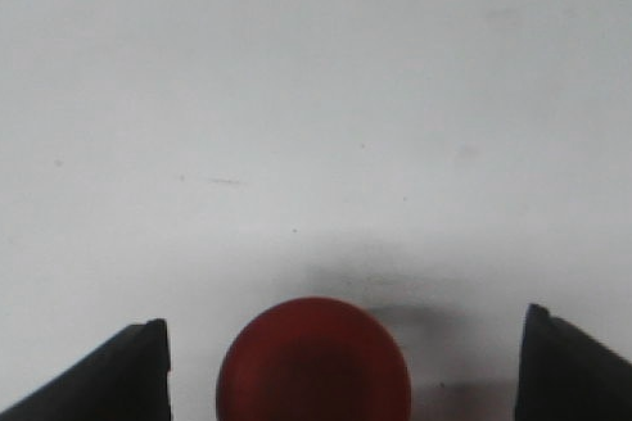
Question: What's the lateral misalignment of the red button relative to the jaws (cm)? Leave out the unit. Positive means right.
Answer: -0.5

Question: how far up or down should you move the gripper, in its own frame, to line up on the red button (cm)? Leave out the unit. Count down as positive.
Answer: -0.5

